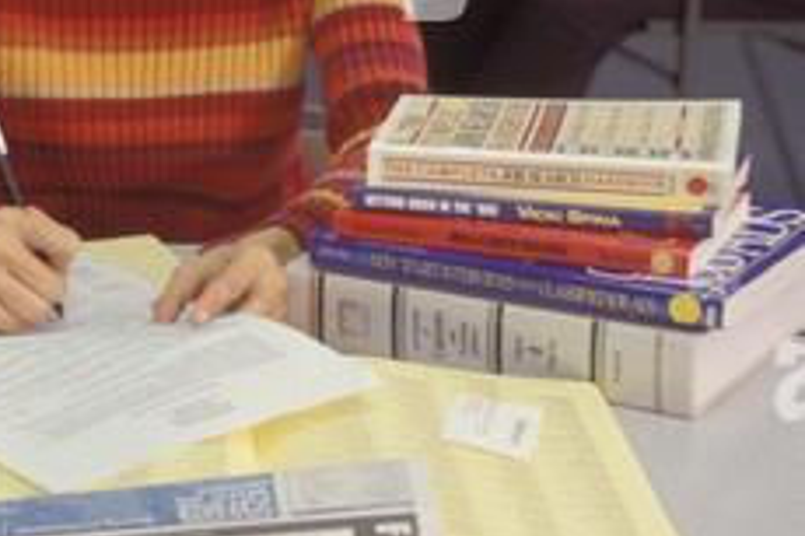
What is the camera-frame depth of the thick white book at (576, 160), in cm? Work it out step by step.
Opposite edges: (367, 151), (739, 156)
True size across the line of sight ≈ 22.0 cm
Apparent size = √((739 − 367)² + (156 − 151)²) = 372 px
Focal length ≈ 2020 px
Distance from the camera = focal length × true size / apparent size = 2020 × 22.0 / 372 = 119.5 cm
